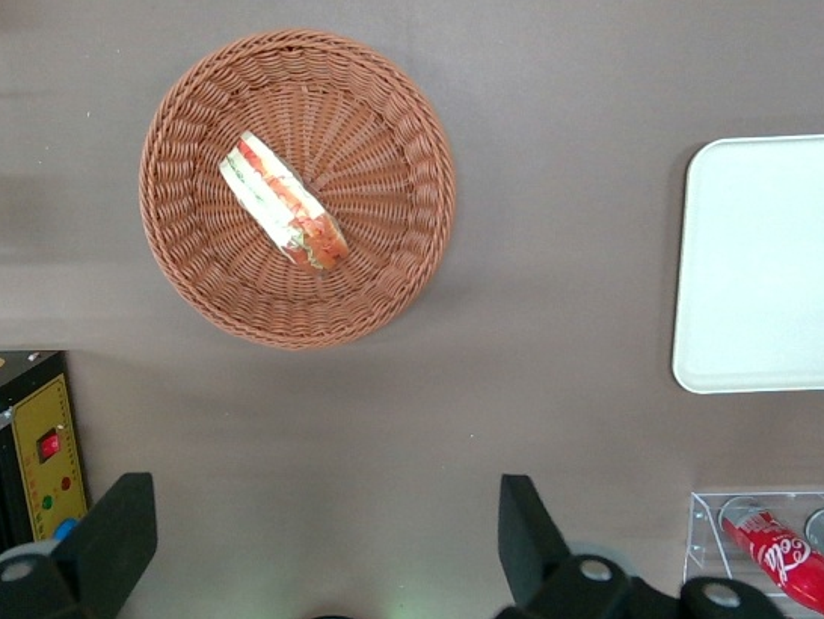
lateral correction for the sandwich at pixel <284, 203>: left
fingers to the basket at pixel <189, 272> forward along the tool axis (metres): 0.416
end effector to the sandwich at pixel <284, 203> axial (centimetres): 34.4
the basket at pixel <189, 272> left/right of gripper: left
